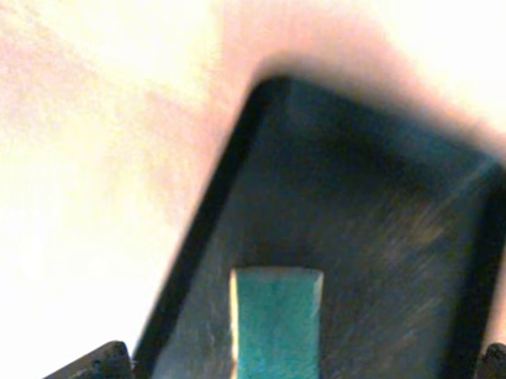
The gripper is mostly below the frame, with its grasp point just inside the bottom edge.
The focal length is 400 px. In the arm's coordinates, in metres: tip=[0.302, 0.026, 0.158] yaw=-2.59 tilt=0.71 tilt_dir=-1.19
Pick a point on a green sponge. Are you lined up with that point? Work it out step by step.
Green sponge: pixel (274, 352)
Spot straight below the gripper: (266, 336)
Gap right in the image ≈ 0.005 m
Gap up in the image ≈ -0.010 m
Image right, in the arm's axes = (cos(yaw), sin(yaw)) = (cos(-2.59), sin(-2.59)) = (-0.852, -0.524)
Image up, in the arm's axes = (-sin(yaw), cos(yaw)) = (0.524, -0.852)
Move = gap right × image right + gap up × image up = 0.005 × (-0.852, -0.524) + (-0.010) × (0.524, -0.852) = (-0.010, 0.006) m
Target = tip + move = (0.302, 0.026) + (-0.010, 0.006) = (0.292, 0.032) m
Distance to move = √((-0.010)² + 0.006²) = 0.012 m
Lined up (within 0.02 m)? 0.012 < 0.02, so yes
